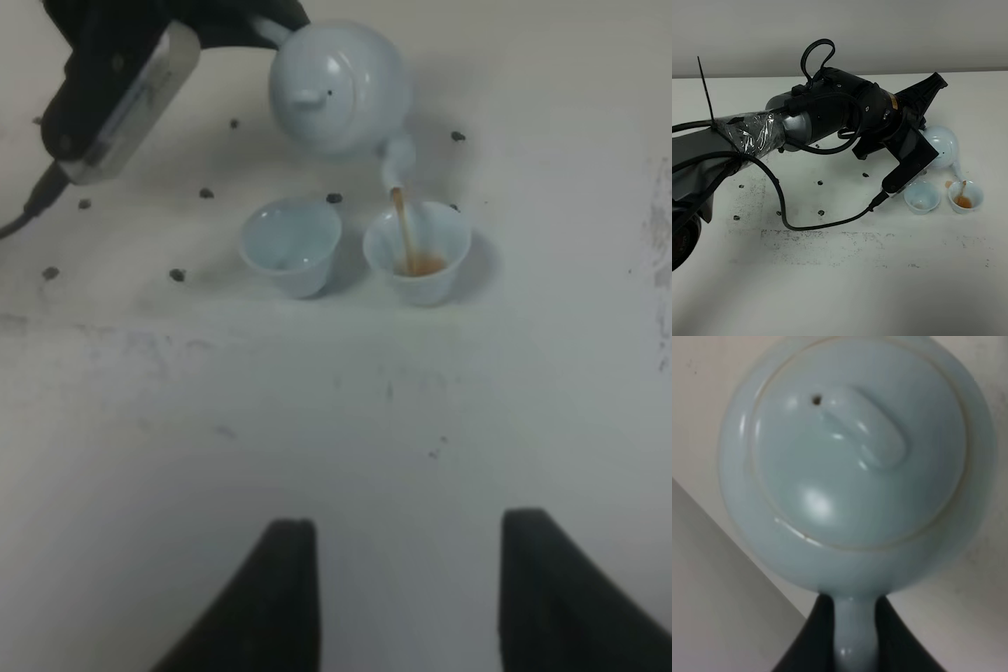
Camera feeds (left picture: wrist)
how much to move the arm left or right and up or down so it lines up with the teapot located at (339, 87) That's 0.7 in left and 1.3 in up.
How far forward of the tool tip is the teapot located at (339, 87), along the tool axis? The teapot located at (339, 87): 12.2 in.
